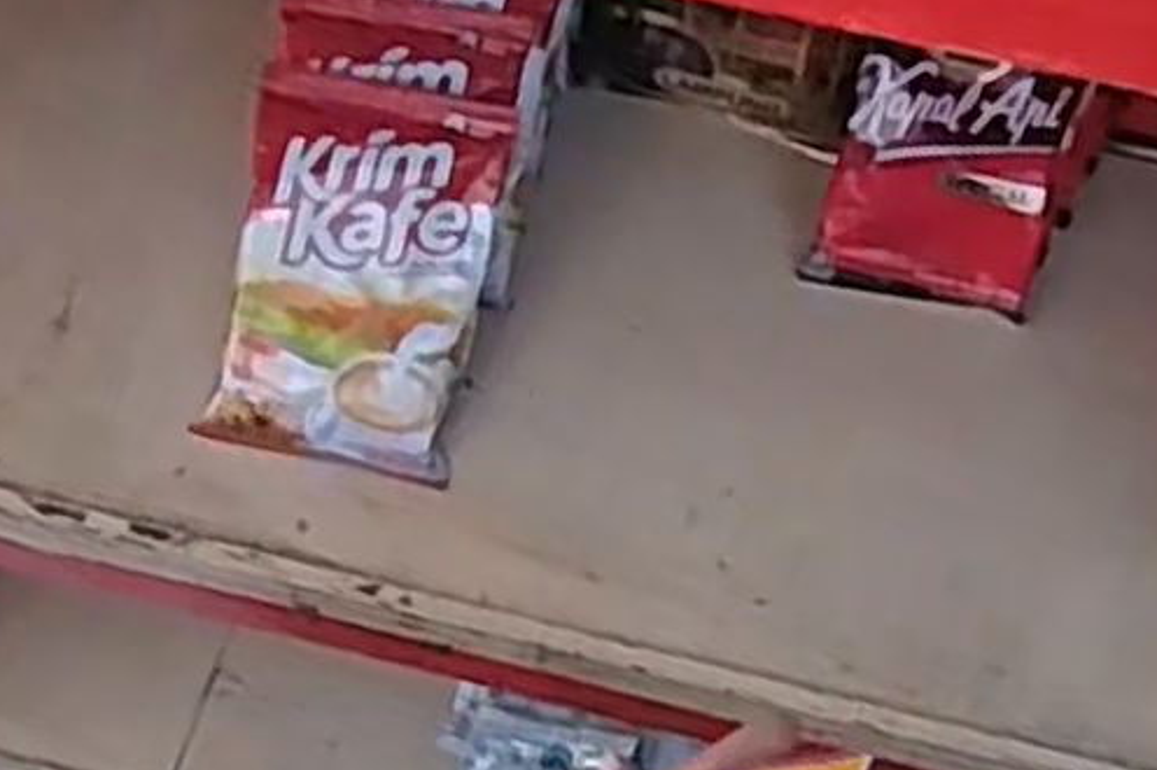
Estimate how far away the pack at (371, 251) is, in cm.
64.2
